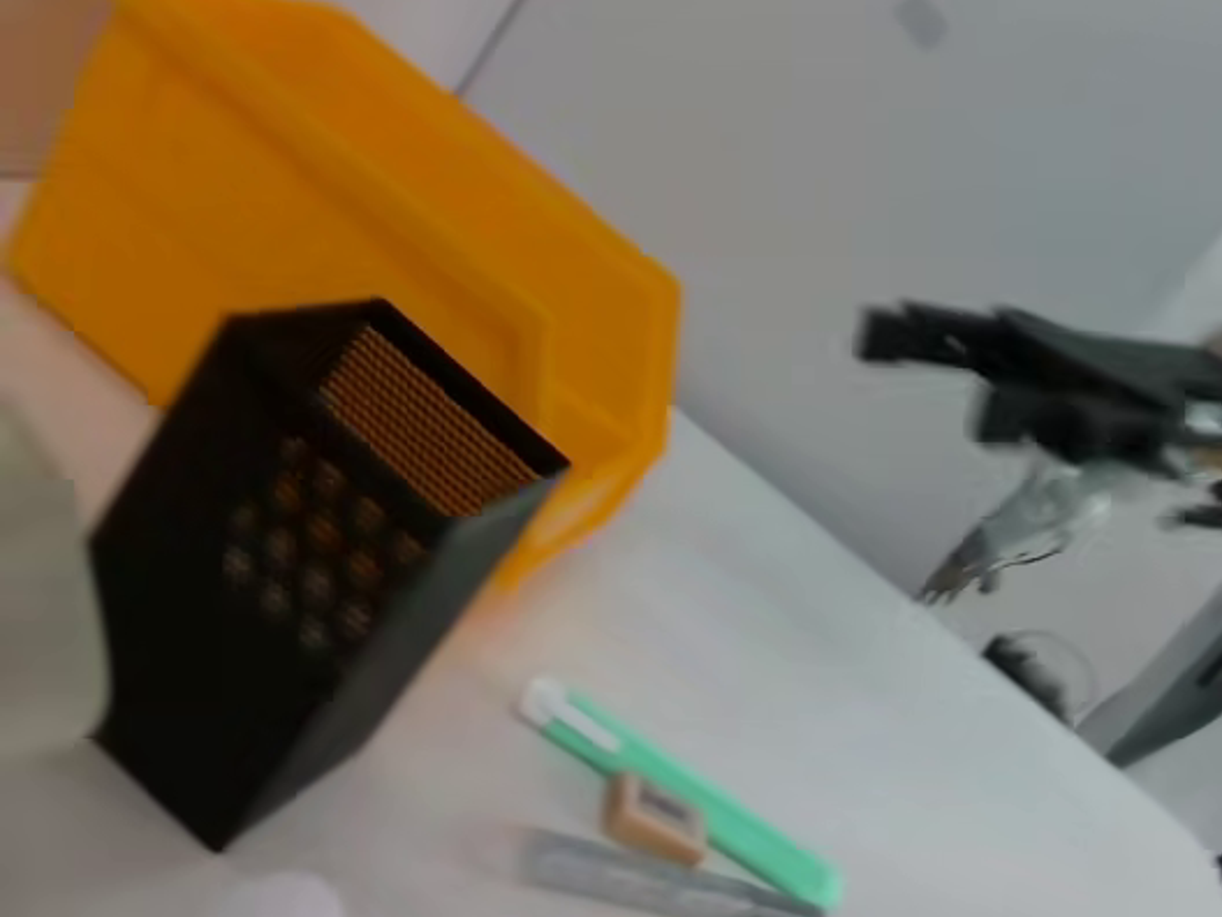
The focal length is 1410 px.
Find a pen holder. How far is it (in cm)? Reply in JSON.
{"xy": [332, 485], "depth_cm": 32.0}
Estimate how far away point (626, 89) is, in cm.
81.9
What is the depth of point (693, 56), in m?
0.81
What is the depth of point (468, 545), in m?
0.34
